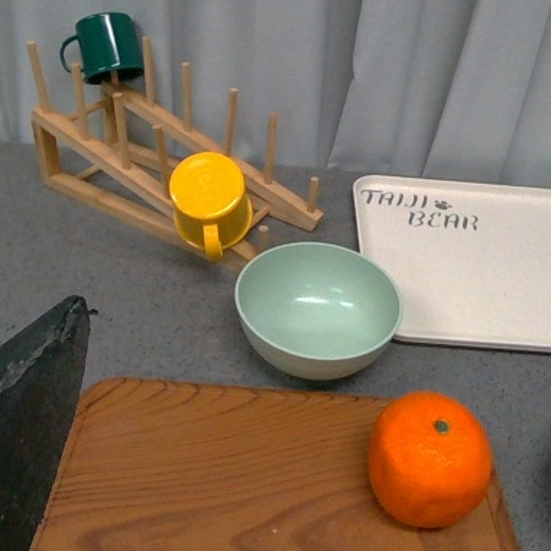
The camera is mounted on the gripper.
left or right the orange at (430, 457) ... right
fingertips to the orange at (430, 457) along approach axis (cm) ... 13.6
